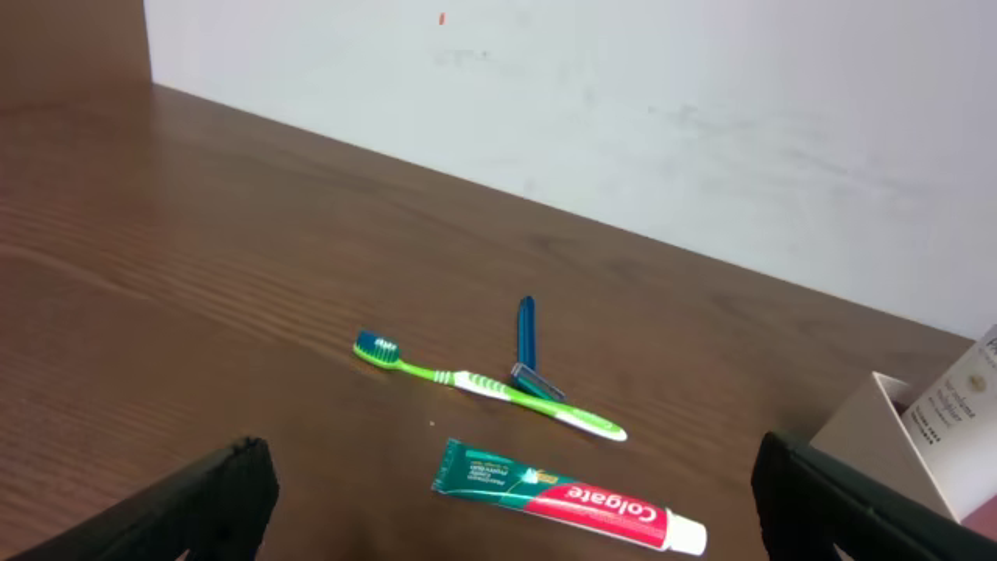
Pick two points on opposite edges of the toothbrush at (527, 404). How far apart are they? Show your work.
True size ≈ 18.4 cm
Edge pixels: (356, 342), (623, 440)
Size in the image = √((623 - 356)² + (440 - 342)²) = 284 px
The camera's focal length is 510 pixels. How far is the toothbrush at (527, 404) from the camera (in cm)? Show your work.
Depth = focal length × true size / size in the image = 510 × 18.4 / 284 = 33.0 cm
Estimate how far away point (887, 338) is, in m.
0.55
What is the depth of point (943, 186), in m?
0.53
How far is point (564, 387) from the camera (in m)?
0.36
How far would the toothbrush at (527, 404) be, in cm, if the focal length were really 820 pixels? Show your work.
Depth = focal length × true size / size in the image = 820 × 18.4 / 284 = 53.1 cm
